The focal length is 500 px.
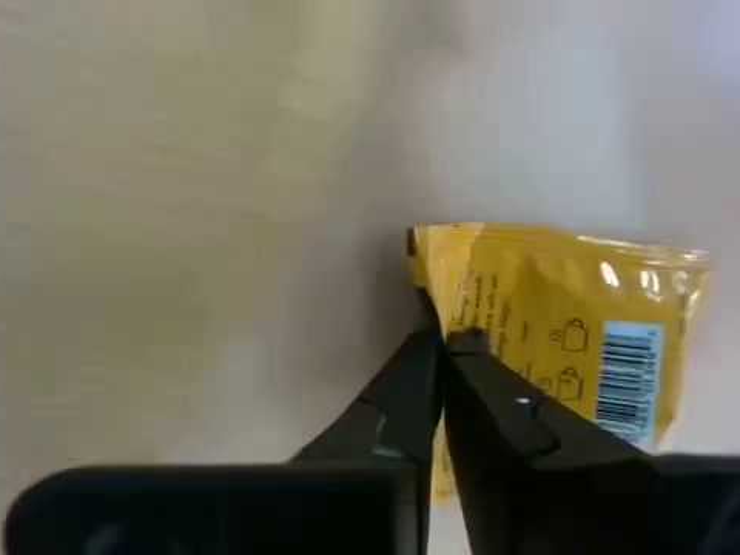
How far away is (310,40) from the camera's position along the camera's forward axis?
0.101 metres

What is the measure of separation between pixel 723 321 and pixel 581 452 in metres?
0.097

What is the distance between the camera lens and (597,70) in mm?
108

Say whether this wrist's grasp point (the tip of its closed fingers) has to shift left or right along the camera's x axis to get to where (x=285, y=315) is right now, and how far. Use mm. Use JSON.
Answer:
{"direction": "left", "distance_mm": 35}

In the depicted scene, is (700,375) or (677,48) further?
(700,375)

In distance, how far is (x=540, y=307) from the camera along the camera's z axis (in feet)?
0.375

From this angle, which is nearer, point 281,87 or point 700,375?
point 281,87

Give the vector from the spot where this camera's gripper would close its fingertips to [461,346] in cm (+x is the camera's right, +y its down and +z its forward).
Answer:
(0.1, -0.5, -1.1)

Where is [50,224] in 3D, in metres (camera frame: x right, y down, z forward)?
(-0.064, -0.011, 0.104)

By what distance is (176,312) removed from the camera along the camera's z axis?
11.0cm

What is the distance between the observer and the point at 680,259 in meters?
0.117

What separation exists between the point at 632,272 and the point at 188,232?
10.0 centimetres

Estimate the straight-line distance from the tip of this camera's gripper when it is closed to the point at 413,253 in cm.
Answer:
2.5

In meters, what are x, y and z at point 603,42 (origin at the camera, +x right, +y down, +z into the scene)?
(0.051, -0.052, 0.107)

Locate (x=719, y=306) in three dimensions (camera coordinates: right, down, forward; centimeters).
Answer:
(9.1, 0.7, 12.5)

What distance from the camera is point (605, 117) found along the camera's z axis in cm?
11.1

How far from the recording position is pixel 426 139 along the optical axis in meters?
0.107

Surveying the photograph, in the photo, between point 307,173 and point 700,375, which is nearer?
point 307,173

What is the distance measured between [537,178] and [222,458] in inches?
3.84

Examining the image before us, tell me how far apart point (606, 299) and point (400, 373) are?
0.060m

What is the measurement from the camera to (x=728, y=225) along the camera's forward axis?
120mm

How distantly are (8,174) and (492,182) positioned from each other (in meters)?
0.098

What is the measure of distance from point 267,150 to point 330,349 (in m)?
0.045

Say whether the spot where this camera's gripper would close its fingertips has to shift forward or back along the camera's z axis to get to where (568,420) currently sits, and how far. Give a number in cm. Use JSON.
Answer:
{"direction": "back", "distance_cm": 4.2}

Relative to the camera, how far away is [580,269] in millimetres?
114
